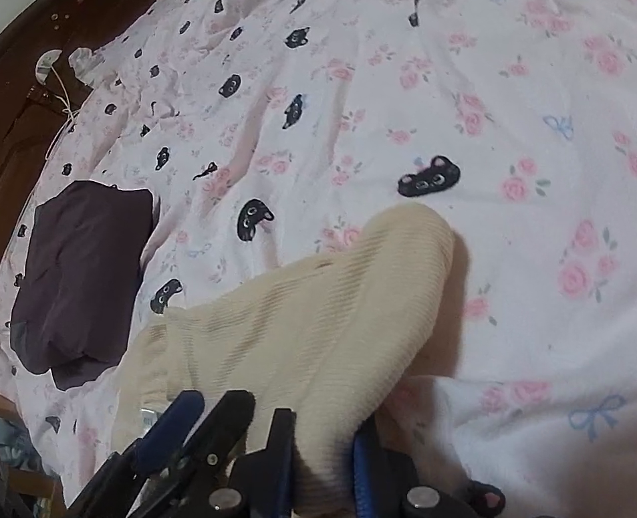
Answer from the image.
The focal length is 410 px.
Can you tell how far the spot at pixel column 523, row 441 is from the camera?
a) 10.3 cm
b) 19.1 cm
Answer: a)
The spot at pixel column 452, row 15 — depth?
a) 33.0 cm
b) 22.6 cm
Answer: b)
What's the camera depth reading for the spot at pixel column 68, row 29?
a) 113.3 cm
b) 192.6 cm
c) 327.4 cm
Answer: a)
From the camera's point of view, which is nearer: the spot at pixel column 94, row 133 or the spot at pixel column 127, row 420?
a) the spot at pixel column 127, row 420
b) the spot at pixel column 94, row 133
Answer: a)
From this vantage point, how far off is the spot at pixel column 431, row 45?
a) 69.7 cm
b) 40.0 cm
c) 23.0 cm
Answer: c)
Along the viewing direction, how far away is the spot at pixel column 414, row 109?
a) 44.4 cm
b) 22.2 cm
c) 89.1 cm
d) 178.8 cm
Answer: b)
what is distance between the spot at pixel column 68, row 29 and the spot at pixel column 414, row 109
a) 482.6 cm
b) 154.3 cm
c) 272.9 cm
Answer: b)
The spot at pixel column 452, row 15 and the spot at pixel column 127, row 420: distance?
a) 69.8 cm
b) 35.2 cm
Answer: b)
